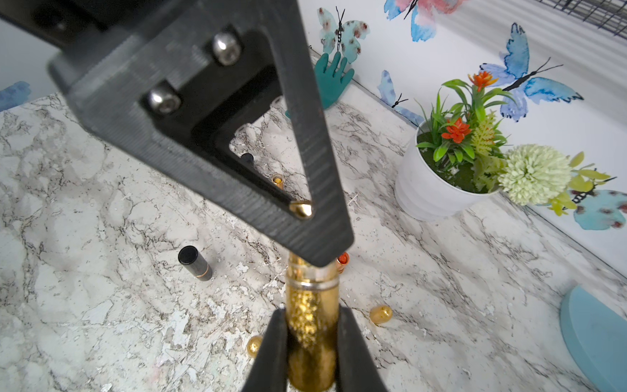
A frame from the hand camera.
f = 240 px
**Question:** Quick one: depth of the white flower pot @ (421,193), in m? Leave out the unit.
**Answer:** 0.343

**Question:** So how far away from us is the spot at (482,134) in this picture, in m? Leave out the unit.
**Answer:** 0.243

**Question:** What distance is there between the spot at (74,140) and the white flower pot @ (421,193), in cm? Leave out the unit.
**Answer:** 55.2

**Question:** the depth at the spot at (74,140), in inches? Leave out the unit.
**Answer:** 14.9

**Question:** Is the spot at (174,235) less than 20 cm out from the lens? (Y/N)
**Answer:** N

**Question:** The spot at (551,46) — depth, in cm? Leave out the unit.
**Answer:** 34.9

